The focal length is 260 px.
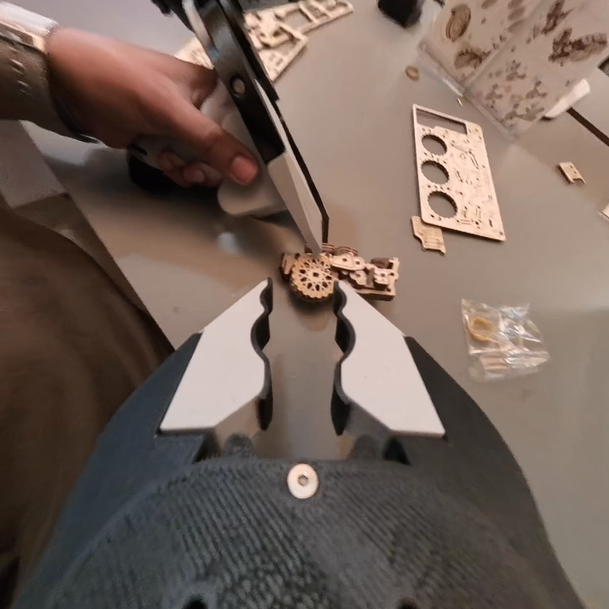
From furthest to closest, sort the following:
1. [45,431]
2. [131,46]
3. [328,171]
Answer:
[328,171]
[131,46]
[45,431]

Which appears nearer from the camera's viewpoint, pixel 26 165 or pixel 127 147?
pixel 127 147

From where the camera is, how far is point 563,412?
20.2cm

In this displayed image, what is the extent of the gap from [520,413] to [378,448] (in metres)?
0.21

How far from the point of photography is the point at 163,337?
6.95 inches

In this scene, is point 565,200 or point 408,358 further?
point 565,200

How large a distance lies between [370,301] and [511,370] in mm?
126

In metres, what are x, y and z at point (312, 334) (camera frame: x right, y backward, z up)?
(0.006, -0.190, -0.022)

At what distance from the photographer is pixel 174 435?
62mm

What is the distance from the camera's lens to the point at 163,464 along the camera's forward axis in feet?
0.18

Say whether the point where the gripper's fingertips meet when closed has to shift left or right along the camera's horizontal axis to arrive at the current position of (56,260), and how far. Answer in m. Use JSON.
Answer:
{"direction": "left", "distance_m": 0.173}

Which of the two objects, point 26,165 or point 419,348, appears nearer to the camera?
point 419,348

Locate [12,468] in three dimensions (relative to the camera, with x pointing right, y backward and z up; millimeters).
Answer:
(-129, -113, -73)

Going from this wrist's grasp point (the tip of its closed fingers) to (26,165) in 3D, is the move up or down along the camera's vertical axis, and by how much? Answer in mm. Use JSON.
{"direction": "up", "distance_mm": 327}

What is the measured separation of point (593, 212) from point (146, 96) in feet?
1.47

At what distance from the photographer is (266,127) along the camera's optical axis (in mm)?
140

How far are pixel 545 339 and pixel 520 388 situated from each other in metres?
0.06

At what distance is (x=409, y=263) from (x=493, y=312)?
83 mm

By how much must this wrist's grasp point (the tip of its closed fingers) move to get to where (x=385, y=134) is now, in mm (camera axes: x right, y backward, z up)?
(88, -126, 170)

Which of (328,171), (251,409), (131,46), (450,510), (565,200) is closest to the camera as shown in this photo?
(450,510)

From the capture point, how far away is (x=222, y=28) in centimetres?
12.5

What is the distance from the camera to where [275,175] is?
152 mm

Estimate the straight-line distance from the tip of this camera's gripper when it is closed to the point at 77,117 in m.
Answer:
0.17

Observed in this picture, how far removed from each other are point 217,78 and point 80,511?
225 mm

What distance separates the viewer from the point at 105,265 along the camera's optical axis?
18.9 centimetres

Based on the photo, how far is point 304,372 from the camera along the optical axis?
0.590ft

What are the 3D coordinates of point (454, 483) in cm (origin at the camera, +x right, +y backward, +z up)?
(3.1, -5.3, -3.7)
